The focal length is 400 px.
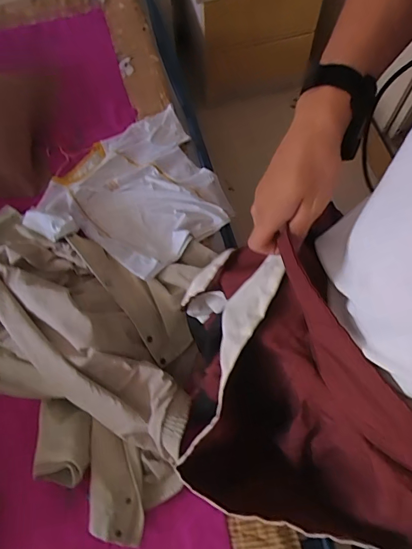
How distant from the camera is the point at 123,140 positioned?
3.871 feet

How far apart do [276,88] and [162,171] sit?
1.215m

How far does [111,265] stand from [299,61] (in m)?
1.515

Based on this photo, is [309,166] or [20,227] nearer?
[309,166]

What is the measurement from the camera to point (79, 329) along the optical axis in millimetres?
854

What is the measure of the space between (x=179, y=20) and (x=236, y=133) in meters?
0.913

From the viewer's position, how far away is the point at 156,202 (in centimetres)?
112.1

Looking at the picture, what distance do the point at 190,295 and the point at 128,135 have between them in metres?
0.695

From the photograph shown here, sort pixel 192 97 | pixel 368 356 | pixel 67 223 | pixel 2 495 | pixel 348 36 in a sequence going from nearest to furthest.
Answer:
pixel 368 356
pixel 348 36
pixel 2 495
pixel 67 223
pixel 192 97

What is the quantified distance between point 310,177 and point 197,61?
4.923 ft

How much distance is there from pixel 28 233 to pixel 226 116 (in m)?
1.405

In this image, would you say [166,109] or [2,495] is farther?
[166,109]

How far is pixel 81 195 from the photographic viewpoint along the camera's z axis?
1.085 meters

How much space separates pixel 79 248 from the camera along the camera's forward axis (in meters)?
1.012

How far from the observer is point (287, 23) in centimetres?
168.2

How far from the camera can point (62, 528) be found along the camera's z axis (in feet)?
2.651

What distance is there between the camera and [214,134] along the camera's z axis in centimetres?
221.4

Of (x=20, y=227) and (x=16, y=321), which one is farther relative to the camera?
(x=20, y=227)

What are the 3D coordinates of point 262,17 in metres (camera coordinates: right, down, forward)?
(0.223, -1.016, 1.587)

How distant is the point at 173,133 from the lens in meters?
1.258

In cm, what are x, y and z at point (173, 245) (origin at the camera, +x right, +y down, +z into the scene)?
(-8.5, -7.5, 105.0)

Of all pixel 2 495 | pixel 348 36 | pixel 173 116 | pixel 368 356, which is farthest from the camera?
pixel 173 116

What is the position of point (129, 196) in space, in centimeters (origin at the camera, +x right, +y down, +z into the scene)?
(-21.3, -21.6, 112.0)
